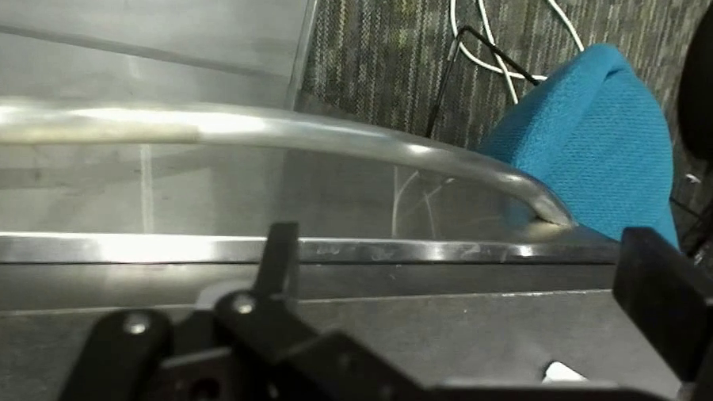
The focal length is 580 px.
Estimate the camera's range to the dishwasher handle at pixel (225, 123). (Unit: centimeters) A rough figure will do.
33 cm or so.

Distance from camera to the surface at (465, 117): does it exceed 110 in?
no

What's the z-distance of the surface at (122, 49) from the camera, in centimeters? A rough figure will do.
Approximately 102 cm.

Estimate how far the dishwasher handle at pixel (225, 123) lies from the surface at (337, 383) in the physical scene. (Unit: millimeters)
Around 263 mm.

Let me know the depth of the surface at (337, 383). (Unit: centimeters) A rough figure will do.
About 9 cm from the camera.

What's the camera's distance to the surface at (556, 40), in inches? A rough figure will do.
I'd say 62 in.

